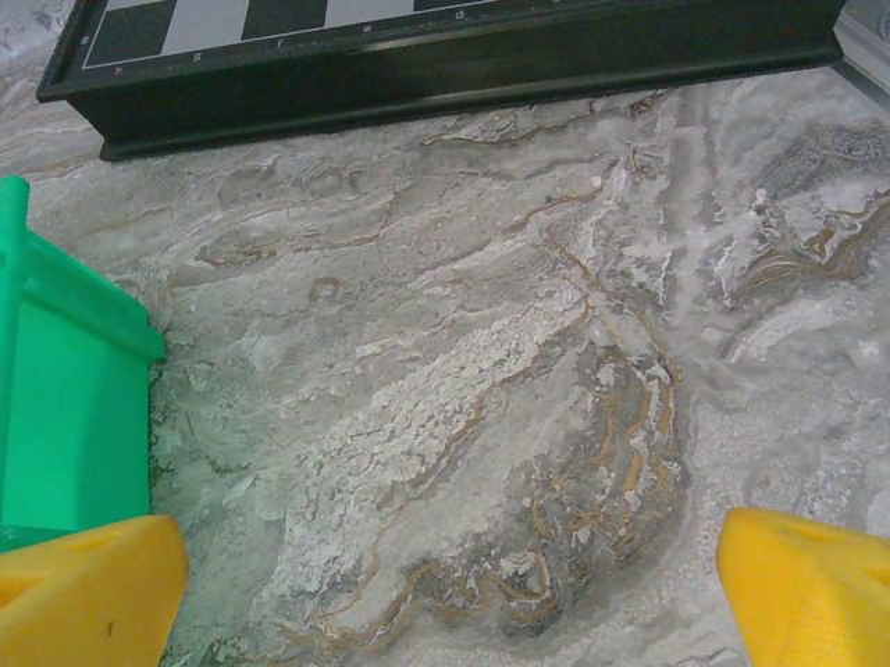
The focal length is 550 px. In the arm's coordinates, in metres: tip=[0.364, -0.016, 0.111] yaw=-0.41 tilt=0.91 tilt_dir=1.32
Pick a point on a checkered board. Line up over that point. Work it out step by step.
Checkered board: pixel (417, 70)
Where the gripper would land: (510, 565)
Offset right in the picture: about -0.025 m
Offset up in the picture: about 0.202 m
Picture right, in the arm's axes = (cos(yaw), sin(yaw)) = (cos(-0.41), sin(-0.41)) = (0.917, -0.399)
Picture up, in the arm's axes = (-sin(yaw), cos(yaw)) = (0.399, 0.917)
Move = offset right * picture right + offset up * picture up = -0.025 * (0.917, -0.399) + 0.202 * (0.399, 0.917) = (0.058, 0.195) m
Goal = tip + move = (0.364, -0.016) + (0.058, 0.195) = (0.422, 0.179) m
Length of the move = sqrt(0.058^2 + 0.195^2) = 0.203 m
Already lined up (within 0.02 m)? 0.203 >= 0.02, so no
